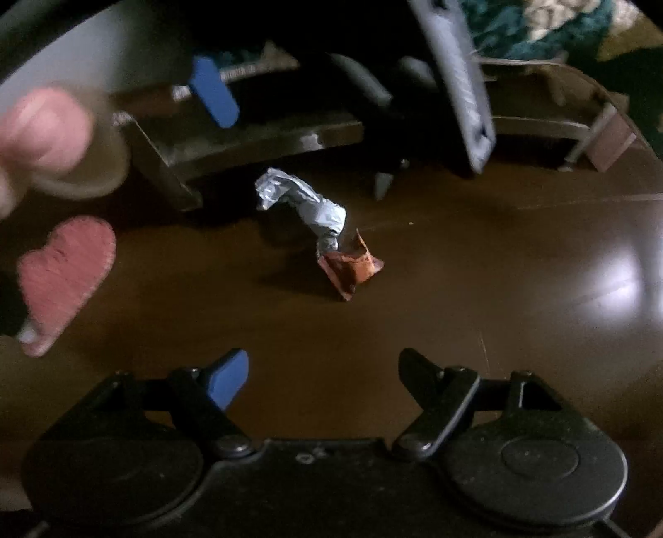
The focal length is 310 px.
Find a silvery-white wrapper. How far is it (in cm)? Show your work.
Pixel: (323, 215)
Edges: (260, 177), (338, 237)
Size in pixels = sqrt((338 - 260)^2 + (237 - 177)^2) = 98 px
Actual size: about 10.8 cm
Distance = focal length * actual size / size in pixels = 310 * 10.8 / 98 = 34.2 cm
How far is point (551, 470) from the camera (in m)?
0.04
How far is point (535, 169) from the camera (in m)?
0.38
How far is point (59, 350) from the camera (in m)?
0.36
